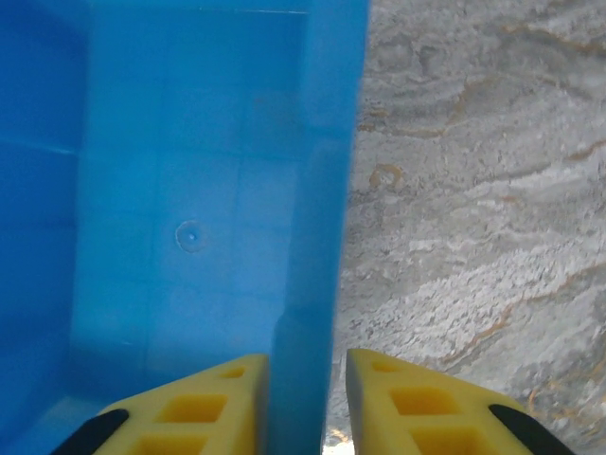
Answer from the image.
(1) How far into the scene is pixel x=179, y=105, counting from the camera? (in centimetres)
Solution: 17.3 cm
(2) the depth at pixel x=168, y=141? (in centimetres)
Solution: 17.3 cm
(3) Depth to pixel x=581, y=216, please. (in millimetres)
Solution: 164 mm
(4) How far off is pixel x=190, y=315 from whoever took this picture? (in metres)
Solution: 0.172 m
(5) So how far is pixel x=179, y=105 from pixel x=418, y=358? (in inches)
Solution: 6.5 in
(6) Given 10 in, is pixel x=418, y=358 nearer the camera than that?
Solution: Yes
